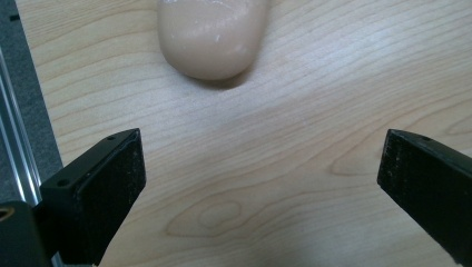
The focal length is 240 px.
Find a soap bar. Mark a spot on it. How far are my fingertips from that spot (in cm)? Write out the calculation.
Where the fingertips would meet: pixel (256, 149), depth ≈ 11.4 cm
Soap bar: pixel (210, 30), depth ≈ 11.5 cm
Ahead = object depth - fingertip depth = 11.5 - 11.4 = 0.1 cm
Right of the fingertips ≈ -2.2 cm
Down from the fingertips ≈ -5.6 cm
Total distance = √(ahead² + right² + down²) = √(0.1² + (-2.2)² + (-5.6)²) = 6.0 cm
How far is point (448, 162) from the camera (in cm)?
6.7
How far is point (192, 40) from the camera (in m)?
0.116
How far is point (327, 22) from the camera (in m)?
0.138
